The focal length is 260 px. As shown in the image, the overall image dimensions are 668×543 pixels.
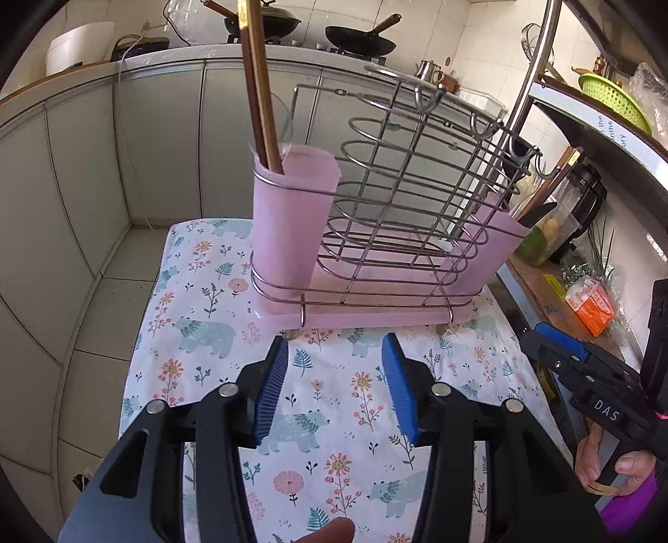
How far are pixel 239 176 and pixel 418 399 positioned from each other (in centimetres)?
94.7

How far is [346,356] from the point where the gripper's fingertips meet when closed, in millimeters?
131

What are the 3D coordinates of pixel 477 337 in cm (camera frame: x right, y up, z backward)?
(19.6, -8.6, -30.8)

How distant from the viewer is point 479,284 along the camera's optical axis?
0.843ft

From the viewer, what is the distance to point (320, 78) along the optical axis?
0.638 meters

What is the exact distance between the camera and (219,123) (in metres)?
0.680

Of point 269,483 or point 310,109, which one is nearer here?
point 269,483

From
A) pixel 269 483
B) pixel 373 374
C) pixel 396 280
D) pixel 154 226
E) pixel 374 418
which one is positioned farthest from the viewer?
pixel 154 226

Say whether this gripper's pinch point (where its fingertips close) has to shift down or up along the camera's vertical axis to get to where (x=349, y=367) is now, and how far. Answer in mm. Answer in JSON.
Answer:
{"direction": "down", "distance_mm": 57}

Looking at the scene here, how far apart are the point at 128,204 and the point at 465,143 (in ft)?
4.681

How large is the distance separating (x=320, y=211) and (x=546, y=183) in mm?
253

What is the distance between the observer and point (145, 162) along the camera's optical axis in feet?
2.283

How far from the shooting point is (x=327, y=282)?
260 millimetres

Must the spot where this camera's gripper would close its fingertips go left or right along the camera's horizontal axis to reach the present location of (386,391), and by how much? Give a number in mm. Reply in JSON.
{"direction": "right", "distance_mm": 52}

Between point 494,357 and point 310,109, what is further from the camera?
point 310,109

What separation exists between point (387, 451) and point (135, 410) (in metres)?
0.229

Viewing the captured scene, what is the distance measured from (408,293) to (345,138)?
0.732 metres

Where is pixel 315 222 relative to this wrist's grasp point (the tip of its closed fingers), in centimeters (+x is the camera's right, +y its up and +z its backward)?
(-1.3, 7.0, -3.9)

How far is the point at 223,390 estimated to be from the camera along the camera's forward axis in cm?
7.1

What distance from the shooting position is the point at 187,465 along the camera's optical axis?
13.7cm

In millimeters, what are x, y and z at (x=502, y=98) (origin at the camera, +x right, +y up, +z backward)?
(730, 768, -738)

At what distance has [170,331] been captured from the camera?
215mm

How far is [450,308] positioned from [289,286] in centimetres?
19.0

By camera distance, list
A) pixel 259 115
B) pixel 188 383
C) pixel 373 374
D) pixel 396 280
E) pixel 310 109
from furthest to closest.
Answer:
pixel 310 109 → pixel 396 280 → pixel 373 374 → pixel 188 383 → pixel 259 115

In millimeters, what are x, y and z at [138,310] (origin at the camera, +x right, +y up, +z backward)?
(-657, -119, -671)

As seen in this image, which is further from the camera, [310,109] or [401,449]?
[310,109]

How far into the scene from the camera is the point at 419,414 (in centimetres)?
6.6
